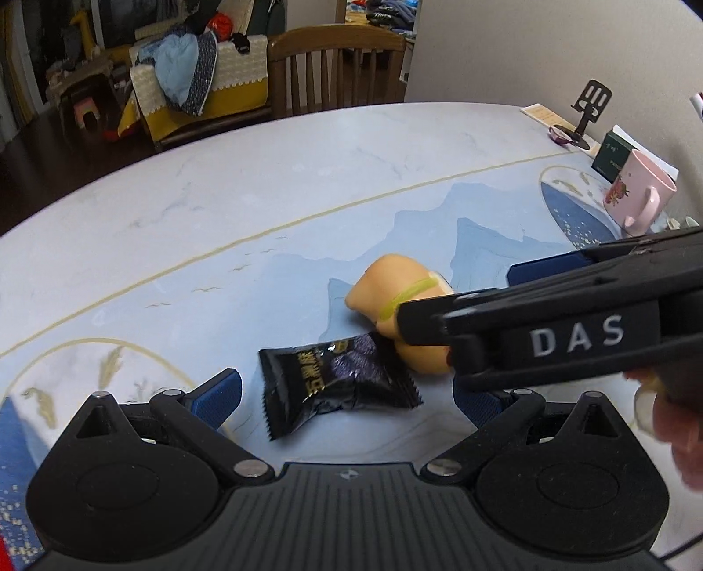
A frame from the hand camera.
closer to camera: point 198,69 or point 220,128? Point 198,69.
Tell me the distance from the viewpoint to point 318,64. (Unit: m) About 0.793 m.
Straight-line distance, point 124,432 to point 195,105 (m)? About 1.582 m.
